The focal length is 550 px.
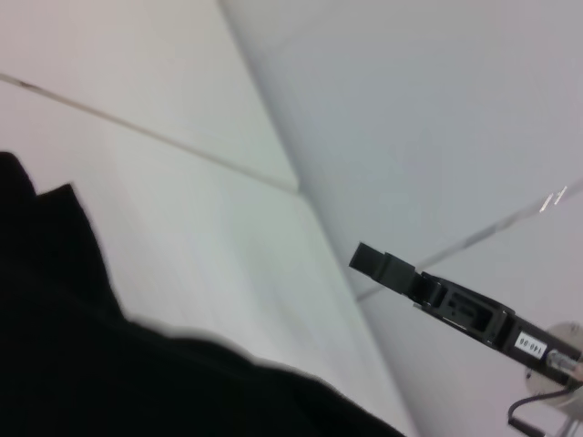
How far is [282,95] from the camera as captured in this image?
0.819 metres

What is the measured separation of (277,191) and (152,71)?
0.229m

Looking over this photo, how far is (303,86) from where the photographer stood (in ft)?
2.650

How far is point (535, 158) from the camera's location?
0.682 m

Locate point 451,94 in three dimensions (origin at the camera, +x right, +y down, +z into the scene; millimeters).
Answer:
(216, -166, 726)

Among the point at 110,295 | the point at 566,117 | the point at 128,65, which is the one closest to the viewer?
the point at 110,295

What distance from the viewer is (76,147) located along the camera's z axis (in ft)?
1.186

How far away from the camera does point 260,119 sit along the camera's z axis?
789 mm

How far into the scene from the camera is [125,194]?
38.4 centimetres

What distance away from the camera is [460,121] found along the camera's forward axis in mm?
720

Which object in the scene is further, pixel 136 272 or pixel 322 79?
pixel 322 79

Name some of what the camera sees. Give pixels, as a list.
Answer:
- shirt [110,365]

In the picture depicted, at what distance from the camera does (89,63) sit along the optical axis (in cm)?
43.2

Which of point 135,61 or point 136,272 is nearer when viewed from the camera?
point 136,272

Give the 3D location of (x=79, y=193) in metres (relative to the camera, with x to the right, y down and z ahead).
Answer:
(-0.125, -0.017, 0.339)

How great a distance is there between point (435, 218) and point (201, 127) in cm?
33.1

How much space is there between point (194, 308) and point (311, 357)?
186mm

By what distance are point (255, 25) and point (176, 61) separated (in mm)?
279
